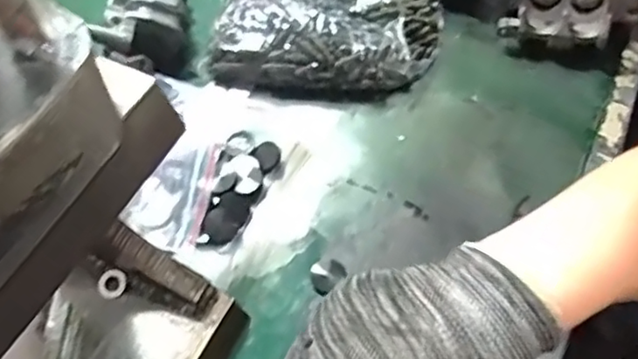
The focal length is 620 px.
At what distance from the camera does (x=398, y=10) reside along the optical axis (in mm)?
543

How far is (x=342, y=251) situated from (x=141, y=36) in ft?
0.82

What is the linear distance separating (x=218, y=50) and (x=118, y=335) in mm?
247

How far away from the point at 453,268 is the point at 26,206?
18.6 centimetres

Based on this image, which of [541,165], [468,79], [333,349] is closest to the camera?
[333,349]

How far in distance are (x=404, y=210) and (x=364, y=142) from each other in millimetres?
72

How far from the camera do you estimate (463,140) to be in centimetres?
48.1

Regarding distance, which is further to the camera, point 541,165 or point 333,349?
point 541,165

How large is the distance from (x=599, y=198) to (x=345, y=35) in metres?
0.25

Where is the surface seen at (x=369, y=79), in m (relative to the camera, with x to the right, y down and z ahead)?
(0.041, -0.081, 0.501)

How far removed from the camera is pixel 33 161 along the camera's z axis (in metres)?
0.17

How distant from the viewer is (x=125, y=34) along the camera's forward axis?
0.49 meters

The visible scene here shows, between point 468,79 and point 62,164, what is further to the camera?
point 468,79

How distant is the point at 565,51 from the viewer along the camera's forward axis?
1.717ft

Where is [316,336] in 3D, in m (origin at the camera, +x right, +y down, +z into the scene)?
(-0.001, 0.069, 0.273)

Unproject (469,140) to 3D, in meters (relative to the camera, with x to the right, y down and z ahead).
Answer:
(0.117, -0.031, 0.482)

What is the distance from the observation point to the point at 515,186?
457 mm

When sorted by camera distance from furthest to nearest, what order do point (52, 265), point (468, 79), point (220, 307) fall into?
point (468, 79)
point (220, 307)
point (52, 265)

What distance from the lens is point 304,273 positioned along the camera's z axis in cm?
42.8

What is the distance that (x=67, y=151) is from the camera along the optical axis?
183 millimetres

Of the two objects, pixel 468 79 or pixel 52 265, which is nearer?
pixel 52 265

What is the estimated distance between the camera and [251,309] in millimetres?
411

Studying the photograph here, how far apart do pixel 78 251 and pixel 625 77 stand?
0.46 m
